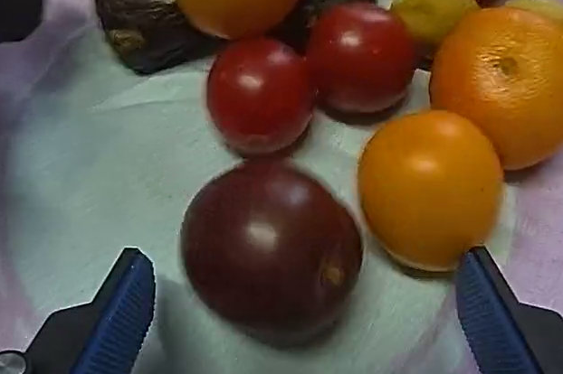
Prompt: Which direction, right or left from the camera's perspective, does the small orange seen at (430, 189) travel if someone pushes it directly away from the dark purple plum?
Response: right

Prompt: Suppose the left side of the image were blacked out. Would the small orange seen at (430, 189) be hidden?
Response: no

